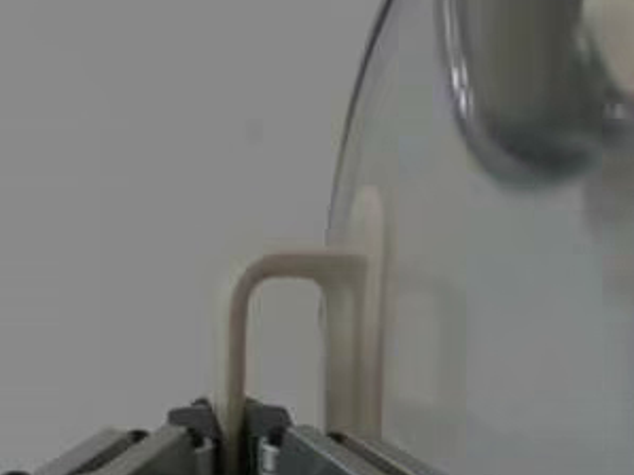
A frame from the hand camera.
Input: From the camera, how far is the spot at (121,406)?
Output: ~0.531 m
Input: Give me the depth of the spot at (225,149).
Output: ~0.560 m
Input: What's the z-distance of the spot at (509,11) from the camera?
Output: ~0.368 m
Input: How far off is the spot at (3,121) from whoever took this picture?
Output: ~0.535 m
Input: Depth reading at the spot at (183,100)?
Output: ~0.561 m
